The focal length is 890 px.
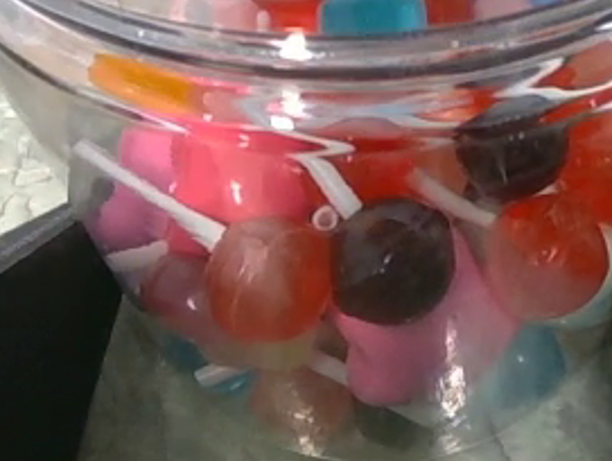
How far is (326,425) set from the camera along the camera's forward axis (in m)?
0.13

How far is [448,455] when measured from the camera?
0.446ft

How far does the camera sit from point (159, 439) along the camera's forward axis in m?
0.14

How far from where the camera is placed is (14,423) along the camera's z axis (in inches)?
4.57

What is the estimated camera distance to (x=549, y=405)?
0.452 ft

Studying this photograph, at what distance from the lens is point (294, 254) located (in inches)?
4.19

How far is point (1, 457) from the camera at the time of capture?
4.47 inches

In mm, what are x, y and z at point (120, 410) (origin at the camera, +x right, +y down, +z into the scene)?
(-28, 27, 145)

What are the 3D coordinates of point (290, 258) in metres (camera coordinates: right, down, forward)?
(-0.002, 0.003, 0.107)

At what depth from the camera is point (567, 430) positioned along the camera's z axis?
136mm

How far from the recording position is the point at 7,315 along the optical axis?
11.2cm
